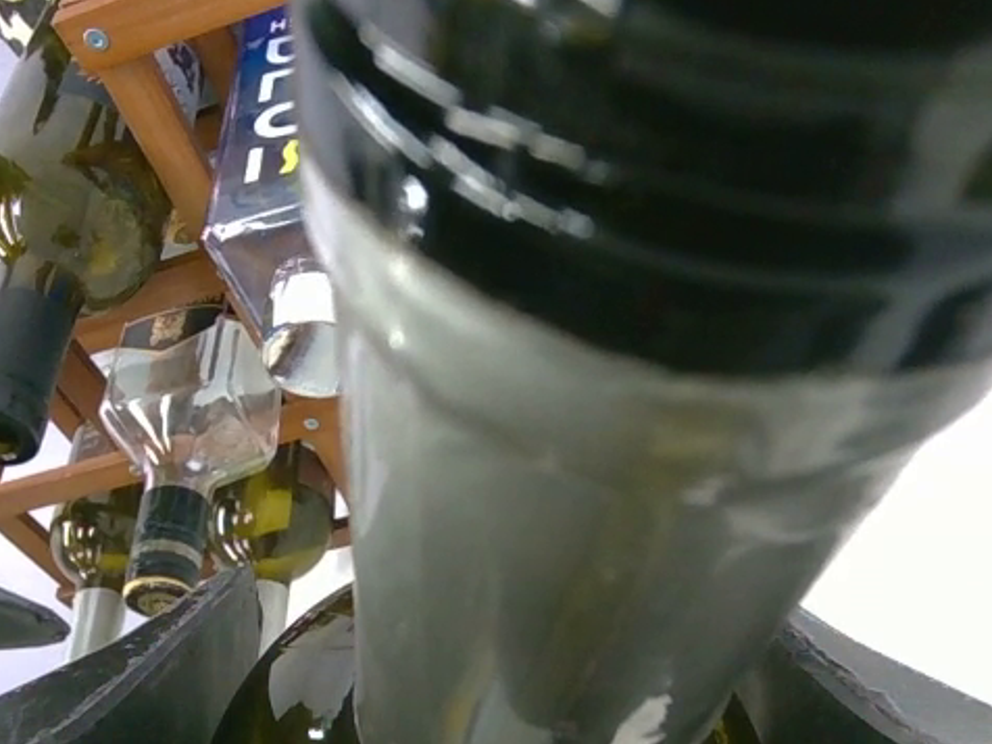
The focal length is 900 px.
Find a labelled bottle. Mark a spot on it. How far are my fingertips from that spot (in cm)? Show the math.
Where the fingertips would meet: at (486, 586), depth ≈ 15.0 cm
Labelled bottle: at (190, 403), depth ≈ 40.6 cm
Forward = object depth - fingertip depth = 40.6 - 15.0 = 25.6 cm
Right of the fingertips ≈ -13.6 cm
Down from the fingertips ≈ -5.3 cm
Straight-line distance = √(forward² + right² + down²) = √(25.6² + (-13.6)² + (-5.3)²) = 29.5 cm
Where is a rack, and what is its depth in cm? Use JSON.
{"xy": [121, 21], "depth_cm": 30.3}
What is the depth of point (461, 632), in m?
0.062
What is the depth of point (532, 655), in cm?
6.1
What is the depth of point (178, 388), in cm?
40.8
